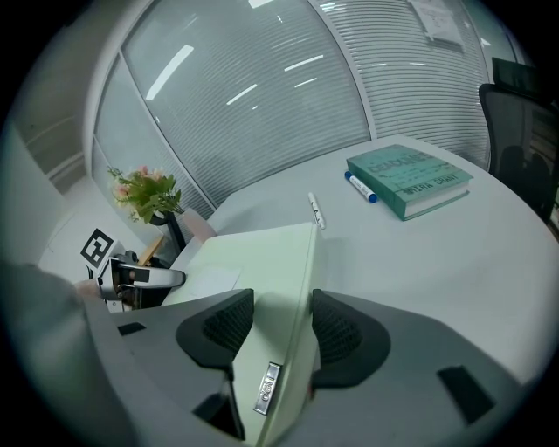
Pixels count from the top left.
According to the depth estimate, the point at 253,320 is 9.5 cm from the camera.
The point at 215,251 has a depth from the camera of 16.4 cm.
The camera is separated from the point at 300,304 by 9.4 cm.
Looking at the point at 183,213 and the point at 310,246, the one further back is the point at 183,213.
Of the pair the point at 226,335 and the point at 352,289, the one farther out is the point at 352,289.
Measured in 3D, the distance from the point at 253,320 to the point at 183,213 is 37.5 cm.
